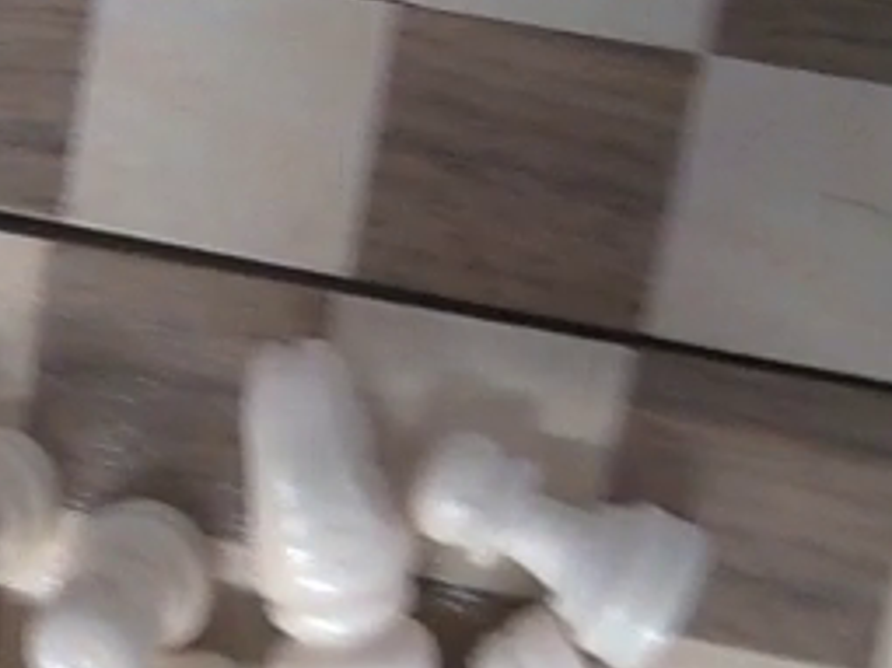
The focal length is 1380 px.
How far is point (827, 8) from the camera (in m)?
0.133
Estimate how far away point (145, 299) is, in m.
0.144
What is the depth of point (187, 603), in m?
0.140
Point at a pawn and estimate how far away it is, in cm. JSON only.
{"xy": [620, 571], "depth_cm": 12.8}
